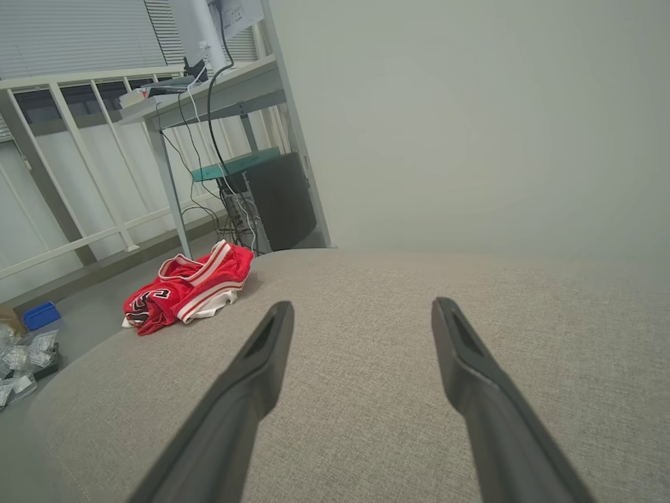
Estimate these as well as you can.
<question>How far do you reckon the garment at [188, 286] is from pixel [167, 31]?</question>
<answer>259.7 cm.</answer>
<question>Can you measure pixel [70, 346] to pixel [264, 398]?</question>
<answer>184.0 cm.</answer>
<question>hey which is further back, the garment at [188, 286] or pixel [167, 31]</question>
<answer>Pixel [167, 31].</answer>
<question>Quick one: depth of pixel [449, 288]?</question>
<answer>38.6 cm.</answer>
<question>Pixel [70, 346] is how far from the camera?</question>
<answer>149.9 cm.</answer>
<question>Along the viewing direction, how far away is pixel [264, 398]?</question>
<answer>8.1 cm.</answer>
